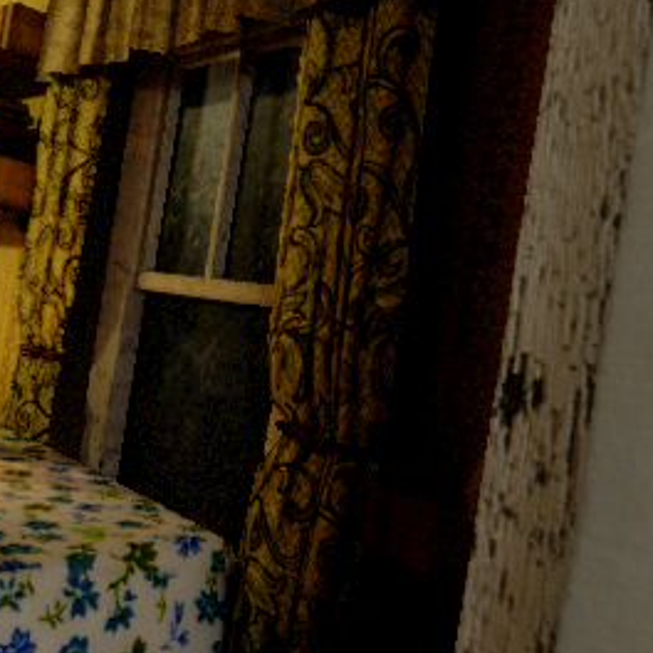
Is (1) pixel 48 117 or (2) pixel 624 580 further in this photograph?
(1) pixel 48 117

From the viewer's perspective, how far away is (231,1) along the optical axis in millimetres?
1989

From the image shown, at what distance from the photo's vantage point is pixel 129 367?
8.87ft

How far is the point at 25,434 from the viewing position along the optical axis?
2731mm

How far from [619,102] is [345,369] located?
0.96 metres

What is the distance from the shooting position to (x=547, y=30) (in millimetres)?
1488

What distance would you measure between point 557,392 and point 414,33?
3.50ft

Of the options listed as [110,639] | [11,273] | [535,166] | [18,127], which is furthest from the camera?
[11,273]

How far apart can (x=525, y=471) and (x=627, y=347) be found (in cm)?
16

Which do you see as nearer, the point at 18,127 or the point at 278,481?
the point at 278,481

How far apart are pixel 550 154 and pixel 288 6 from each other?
1.29 meters

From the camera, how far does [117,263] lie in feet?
8.89

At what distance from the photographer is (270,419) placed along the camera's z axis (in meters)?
2.01

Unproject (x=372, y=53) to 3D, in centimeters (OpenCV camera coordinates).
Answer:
(10, -54, 158)

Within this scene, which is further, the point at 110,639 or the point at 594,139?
the point at 110,639

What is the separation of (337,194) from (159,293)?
3.66ft

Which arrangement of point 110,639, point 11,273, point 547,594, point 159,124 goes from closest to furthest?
1. point 547,594
2. point 110,639
3. point 159,124
4. point 11,273

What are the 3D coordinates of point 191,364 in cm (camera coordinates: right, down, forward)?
(-38, 12, 245)

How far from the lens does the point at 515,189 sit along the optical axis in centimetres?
150

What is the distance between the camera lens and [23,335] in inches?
114

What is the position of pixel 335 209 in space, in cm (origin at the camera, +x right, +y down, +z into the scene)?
(3, -25, 169)

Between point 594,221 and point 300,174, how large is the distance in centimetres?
112

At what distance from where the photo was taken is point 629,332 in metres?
0.61
